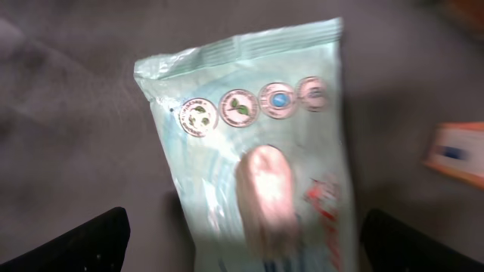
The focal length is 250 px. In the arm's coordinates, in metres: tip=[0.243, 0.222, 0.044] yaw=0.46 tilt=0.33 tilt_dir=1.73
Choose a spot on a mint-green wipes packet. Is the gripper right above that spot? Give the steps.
Mint-green wipes packet: at (243, 93)
Going straight down, the gripper lands at: (237, 203)
Offset right in the picture ~ 0.002 m
Offset up in the picture ~ 0.051 m
Picture right, in the arm's axes = (cos(yaw), sin(yaw)) = (cos(0.46), sin(0.46)) = (0.896, 0.444)
Picture up, in the arm's axes = (-sin(yaw), cos(yaw)) = (-0.444, 0.896)
Move = offset right * picture right + offset up * picture up = 0.002 * (0.896, 0.444) + 0.051 * (-0.444, 0.896) = (-0.021, 0.047) m
New position = tip + move = (0.243, 0.222) + (-0.021, 0.047) = (0.222, 0.269) m
Distance to move = sqrt((-0.021)**2 + 0.047**2) = 0.051 m
Lined up (within 0.02 m)? 0.051 >= 0.02, so no
